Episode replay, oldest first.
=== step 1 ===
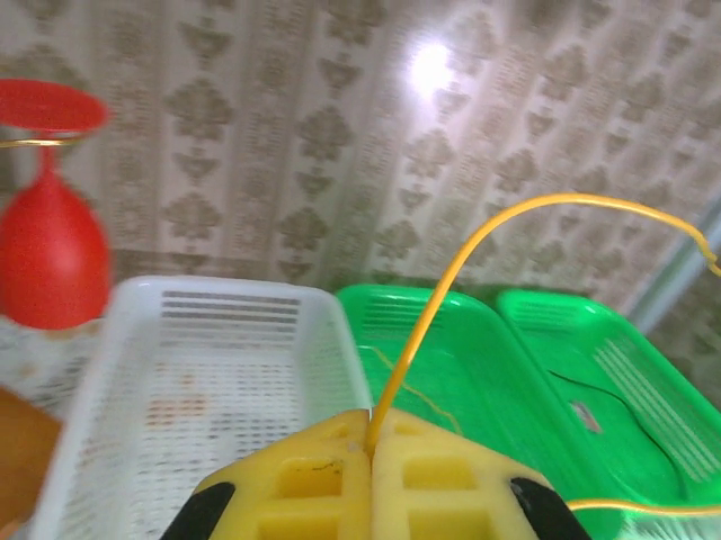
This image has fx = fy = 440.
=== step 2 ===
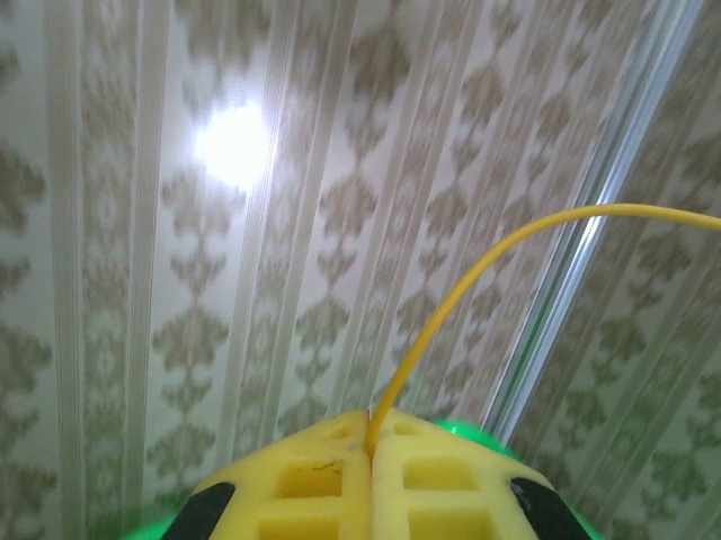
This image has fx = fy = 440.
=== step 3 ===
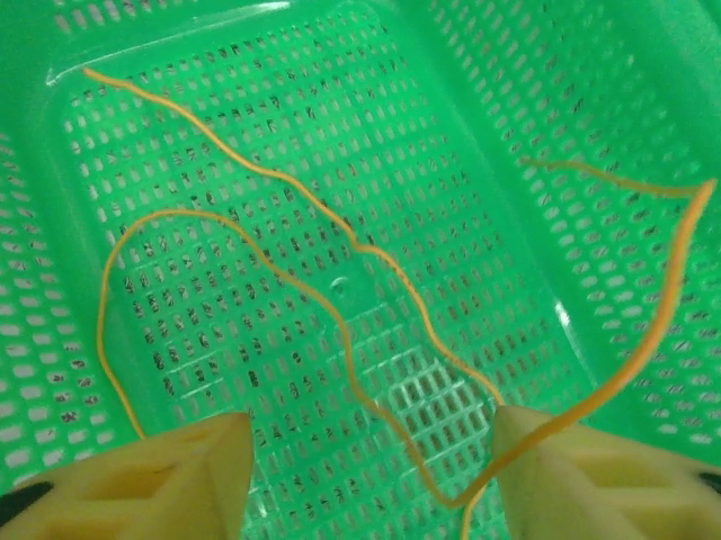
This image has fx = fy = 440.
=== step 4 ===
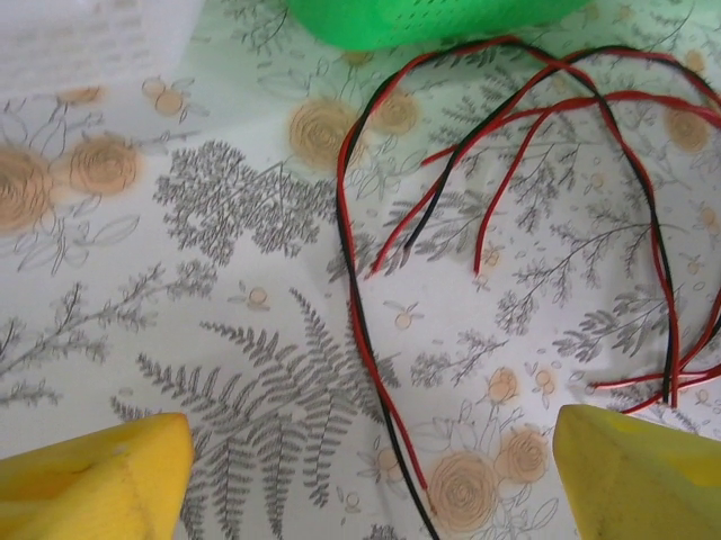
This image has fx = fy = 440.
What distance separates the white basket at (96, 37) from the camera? I'd estimate 14.4 cm.
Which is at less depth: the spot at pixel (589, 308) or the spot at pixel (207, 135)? The spot at pixel (207, 135) is closer.
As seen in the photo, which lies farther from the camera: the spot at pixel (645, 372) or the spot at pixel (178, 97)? The spot at pixel (645, 372), by depth.
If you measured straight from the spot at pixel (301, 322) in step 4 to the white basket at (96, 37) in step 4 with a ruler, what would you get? That's roughly 13.5 cm.
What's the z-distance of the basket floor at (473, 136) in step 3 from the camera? Depth: 22.3 cm.
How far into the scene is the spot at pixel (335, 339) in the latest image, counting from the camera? Looks like 21.3 cm.
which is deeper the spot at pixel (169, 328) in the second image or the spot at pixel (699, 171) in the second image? My answer is the spot at pixel (699, 171) in the second image.
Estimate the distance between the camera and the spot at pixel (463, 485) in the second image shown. 7.0 cm from the camera.
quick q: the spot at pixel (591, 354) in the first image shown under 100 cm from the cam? yes
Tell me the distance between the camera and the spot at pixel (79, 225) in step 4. The spot at pixel (79, 225) in step 4 sits about 19.0 cm away.
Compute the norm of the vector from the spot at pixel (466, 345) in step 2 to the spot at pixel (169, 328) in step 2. approx 44.2 cm
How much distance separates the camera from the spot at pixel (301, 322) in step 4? Roughly 21.0 cm from the viewpoint.
